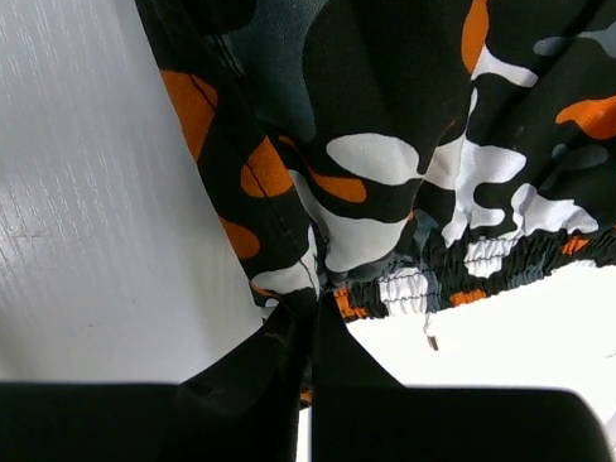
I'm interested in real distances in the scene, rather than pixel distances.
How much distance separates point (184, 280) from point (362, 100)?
0.248 feet

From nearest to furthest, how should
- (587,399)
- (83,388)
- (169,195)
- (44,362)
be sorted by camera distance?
(83,388), (169,195), (44,362), (587,399)

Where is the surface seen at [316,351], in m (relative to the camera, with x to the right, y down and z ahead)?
(0.002, 0.023, 0.095)

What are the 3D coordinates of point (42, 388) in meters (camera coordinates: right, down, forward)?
(-0.019, 0.011, 0.035)

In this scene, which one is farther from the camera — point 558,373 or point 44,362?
point 558,373

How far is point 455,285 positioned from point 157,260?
10.1 cm

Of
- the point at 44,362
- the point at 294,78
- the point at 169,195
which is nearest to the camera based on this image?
the point at 294,78

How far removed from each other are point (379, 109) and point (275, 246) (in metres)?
0.043

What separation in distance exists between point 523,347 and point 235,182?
0.192 m

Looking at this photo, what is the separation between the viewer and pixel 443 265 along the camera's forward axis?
16.7 centimetres

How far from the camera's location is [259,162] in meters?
0.114

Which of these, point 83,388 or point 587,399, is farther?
point 587,399

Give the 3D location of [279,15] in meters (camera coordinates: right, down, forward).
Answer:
(-0.006, -0.042, 0.098)

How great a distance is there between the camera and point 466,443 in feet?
0.102

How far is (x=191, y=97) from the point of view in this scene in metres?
0.106

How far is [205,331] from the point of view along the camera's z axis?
0.535 ft

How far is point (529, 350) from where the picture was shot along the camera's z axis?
24.8 centimetres

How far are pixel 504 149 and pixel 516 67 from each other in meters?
0.023

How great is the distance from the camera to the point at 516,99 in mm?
135

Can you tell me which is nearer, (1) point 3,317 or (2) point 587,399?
(1) point 3,317

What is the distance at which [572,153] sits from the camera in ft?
0.495

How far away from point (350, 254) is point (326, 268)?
11 millimetres

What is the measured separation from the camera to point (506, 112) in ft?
0.451
